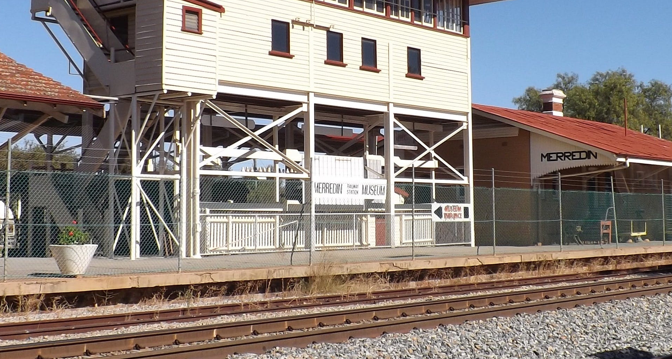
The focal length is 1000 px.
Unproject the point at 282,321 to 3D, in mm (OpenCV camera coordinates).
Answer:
(-687, 1834, 13245)

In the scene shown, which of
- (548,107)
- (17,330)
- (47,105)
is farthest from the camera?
(548,107)

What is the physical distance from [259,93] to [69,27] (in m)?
4.97

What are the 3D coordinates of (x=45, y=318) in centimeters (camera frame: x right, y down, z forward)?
(-412, 195, 1450)

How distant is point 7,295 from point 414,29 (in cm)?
1745

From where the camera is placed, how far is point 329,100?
89.8 ft

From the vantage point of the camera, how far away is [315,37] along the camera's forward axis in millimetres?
26772

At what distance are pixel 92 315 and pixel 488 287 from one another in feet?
28.6

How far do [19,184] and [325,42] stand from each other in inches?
446

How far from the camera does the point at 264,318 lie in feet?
45.1

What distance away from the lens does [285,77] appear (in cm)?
2598

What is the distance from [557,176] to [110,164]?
1686 cm

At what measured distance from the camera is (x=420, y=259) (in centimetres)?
2183

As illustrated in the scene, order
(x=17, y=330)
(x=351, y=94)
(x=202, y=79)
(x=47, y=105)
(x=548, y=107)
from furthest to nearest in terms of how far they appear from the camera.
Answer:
1. (x=548, y=107)
2. (x=351, y=94)
3. (x=202, y=79)
4. (x=47, y=105)
5. (x=17, y=330)

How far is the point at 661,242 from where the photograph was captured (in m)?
33.2

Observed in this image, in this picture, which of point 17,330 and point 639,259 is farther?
point 639,259

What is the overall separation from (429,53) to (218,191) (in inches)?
346

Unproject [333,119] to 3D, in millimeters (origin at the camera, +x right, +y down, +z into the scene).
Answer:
(-75, -1879, 31422)

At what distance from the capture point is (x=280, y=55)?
25.8 meters

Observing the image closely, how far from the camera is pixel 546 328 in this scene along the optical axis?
13.1m

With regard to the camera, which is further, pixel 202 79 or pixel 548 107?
pixel 548 107

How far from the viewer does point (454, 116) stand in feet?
103

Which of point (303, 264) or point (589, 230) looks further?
point (589, 230)
